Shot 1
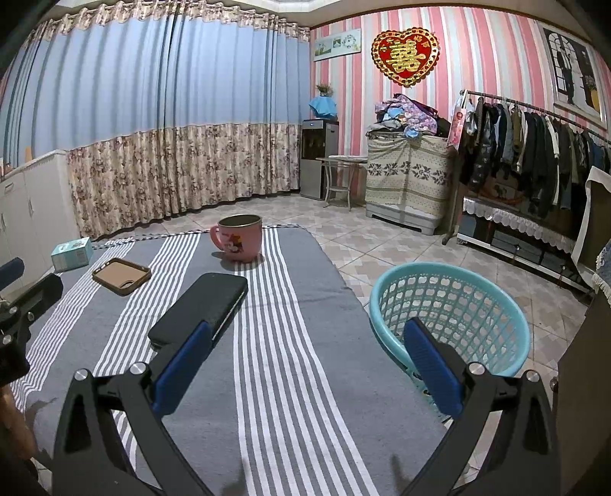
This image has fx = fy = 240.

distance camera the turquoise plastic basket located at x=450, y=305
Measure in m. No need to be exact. About 0.4 m.
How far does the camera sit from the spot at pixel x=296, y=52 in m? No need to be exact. About 2.4 m.
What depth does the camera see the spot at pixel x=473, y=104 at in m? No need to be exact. About 1.3 m.
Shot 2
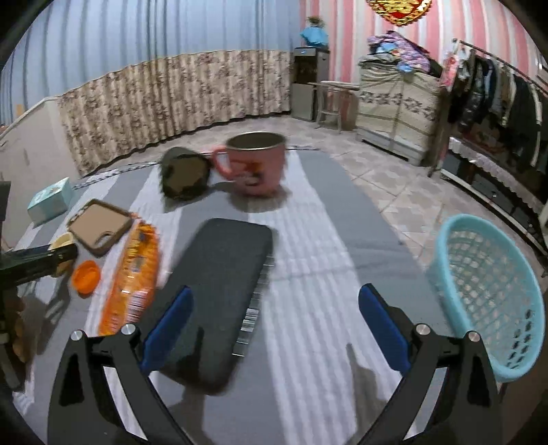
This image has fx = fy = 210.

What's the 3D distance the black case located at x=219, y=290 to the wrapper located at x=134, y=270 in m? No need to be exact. About 0.1 m.
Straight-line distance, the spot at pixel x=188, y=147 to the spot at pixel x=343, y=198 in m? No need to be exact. About 1.9 m.
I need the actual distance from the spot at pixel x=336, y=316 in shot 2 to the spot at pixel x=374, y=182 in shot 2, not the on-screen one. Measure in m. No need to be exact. About 1.3 m.
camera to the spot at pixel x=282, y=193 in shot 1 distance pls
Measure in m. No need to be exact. About 3.2 m.
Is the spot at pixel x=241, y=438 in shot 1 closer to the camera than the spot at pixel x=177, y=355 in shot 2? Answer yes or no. No.
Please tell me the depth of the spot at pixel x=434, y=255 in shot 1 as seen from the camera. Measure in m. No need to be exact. About 1.5 m.
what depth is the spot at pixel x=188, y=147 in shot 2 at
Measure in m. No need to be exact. About 1.8 m.
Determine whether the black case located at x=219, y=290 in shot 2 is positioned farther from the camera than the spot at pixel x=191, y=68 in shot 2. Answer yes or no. No.
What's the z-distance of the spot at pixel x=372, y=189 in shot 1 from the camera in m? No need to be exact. About 2.2 m.
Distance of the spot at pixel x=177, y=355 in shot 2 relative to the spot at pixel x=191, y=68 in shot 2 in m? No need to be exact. About 2.5 m.
